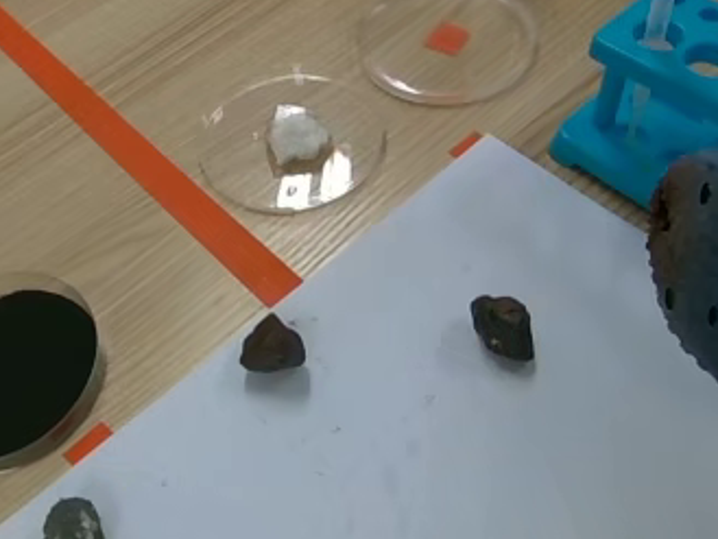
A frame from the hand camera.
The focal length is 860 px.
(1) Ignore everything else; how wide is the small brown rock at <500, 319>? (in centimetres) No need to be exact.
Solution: The small brown rock at <500, 319> is roughly 2 cm across.
